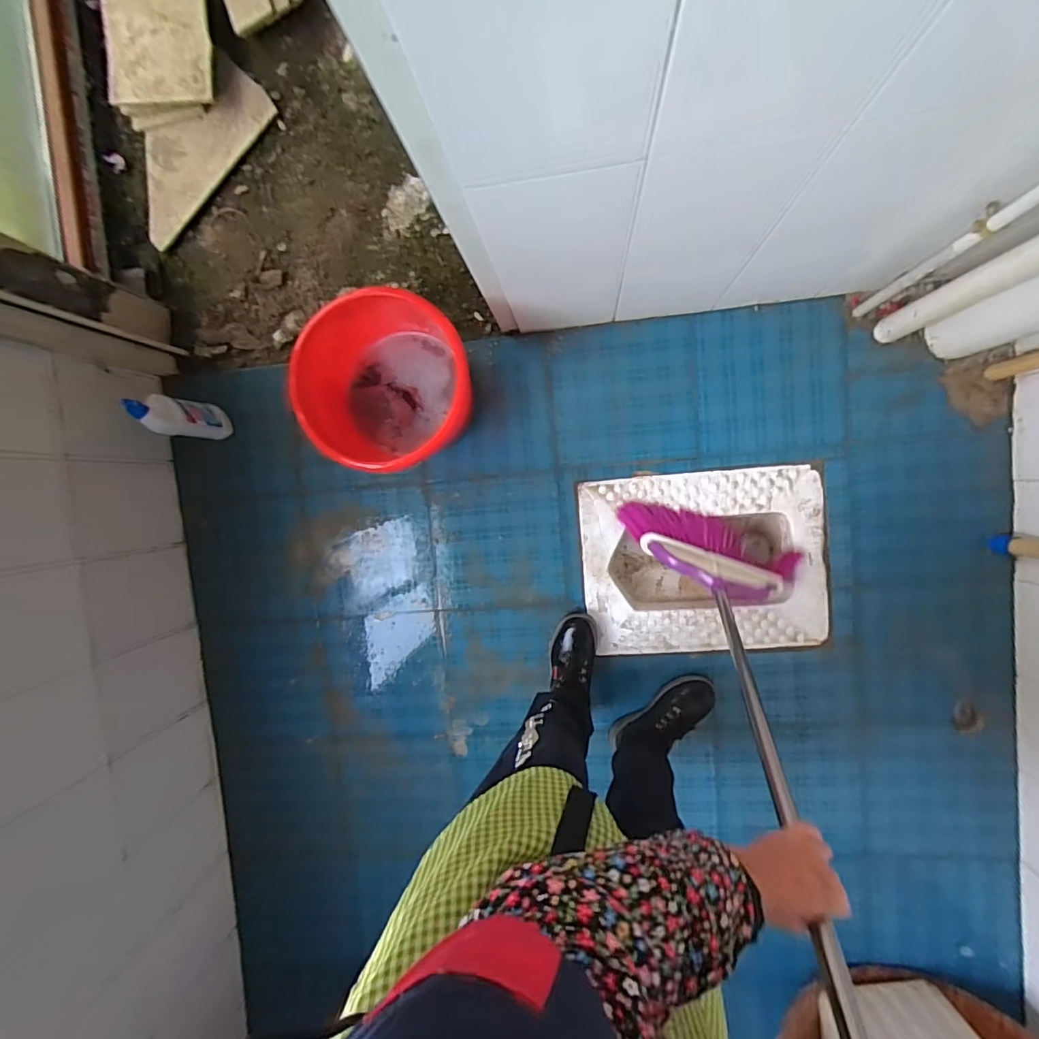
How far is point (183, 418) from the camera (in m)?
1.046
